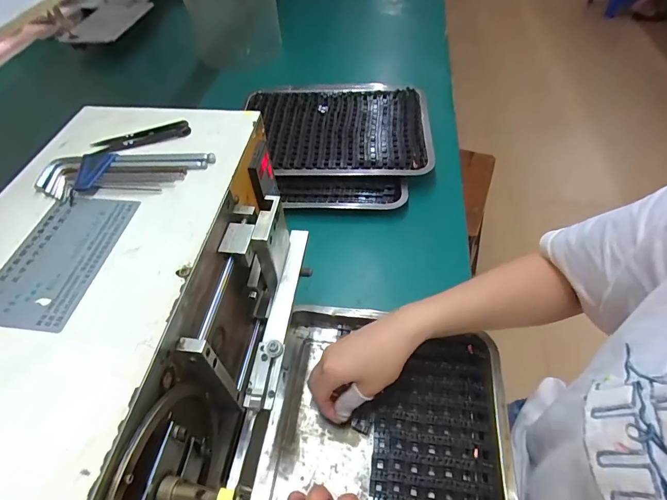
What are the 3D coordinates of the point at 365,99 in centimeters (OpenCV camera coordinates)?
(6.8, -31.8, 82.5)

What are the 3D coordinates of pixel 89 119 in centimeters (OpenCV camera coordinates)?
(-26.9, -14.4, 43.1)

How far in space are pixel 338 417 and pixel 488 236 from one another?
1.618m

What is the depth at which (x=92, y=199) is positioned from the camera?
0.354m

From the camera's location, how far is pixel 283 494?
411 millimetres

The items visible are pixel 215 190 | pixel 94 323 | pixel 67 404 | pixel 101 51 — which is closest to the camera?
pixel 67 404

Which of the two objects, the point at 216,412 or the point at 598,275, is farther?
the point at 216,412

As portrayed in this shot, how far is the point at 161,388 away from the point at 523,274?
1.193ft

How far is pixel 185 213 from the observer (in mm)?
344

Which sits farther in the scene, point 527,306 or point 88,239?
point 527,306

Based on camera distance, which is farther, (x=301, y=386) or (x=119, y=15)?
(x=119, y=15)

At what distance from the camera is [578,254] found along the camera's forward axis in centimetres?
36.8

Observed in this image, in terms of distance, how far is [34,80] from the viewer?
1.194 meters

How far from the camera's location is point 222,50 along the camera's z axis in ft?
3.446

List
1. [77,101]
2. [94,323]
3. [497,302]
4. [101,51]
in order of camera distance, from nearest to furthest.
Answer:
[94,323] < [497,302] < [101,51] < [77,101]

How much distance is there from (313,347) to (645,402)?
13.82 inches

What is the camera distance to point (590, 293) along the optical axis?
1.196 ft

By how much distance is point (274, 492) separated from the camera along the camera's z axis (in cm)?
41.0

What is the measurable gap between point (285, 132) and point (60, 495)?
2.177ft

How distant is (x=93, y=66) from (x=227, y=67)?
1.446 feet

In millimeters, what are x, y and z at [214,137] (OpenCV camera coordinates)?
(-126, -119, 411)

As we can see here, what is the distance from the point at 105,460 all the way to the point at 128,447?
17 millimetres

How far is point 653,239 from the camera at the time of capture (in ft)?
0.910
